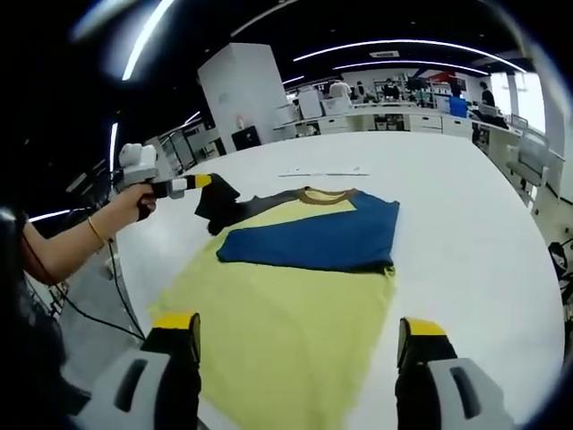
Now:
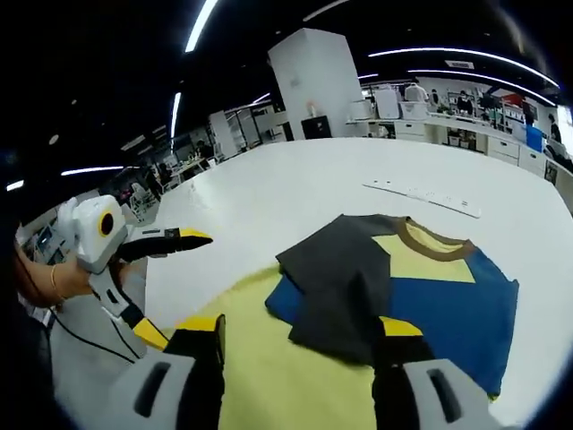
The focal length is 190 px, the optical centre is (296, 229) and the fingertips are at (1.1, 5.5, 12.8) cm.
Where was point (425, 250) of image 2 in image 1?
[318, 201]
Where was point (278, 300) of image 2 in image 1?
[224, 251]
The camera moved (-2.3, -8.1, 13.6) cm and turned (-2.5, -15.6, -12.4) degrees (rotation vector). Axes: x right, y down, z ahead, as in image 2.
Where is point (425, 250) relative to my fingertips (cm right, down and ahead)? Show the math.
Match in image 1: (318, 201)
Lens distortion: too large to triangulate
Estimated depth ≈ 22.3 cm
Right of the camera ≈ 18.4 cm
Down from the camera ≈ 2.9 cm
From the fingertips = (right, down, depth) - fingertips = (18.4, 2.9, 22.3) - (1.1, 5.5, 12.8) = (17.3, -2.6, 9.5) cm
Between the fingers? no
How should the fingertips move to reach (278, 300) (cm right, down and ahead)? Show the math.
Match in image 1: (224, 251)
Lens distortion: small
Corrected for the turn = (224, 251) rotated by (2.5, 15.6, 12.4) degrees = (277, 232)
Shift in y = 232 - 300 = -68 px
Pixels from centre = 232 - 229 = 3 px
Depth = (focal length * move down - pixels from centre * move ahead) / shift = (190 * (-8.1) - 3 * 13.6) / (-68) = (-1539 - 40.8) / (-68) = -1579.8 / (-68) = 23.2 cm
Right of the camera ≈ -2.2 cm
Down from the camera ≈ 9.1 cm
From the fingertips = (right, down, depth) - fingertips = (-2.2, 9.1, 23.2) - (1.1, 5.5, 12.8) = (-3.3, 3.6, 10.4) cm
Between the fingers? no
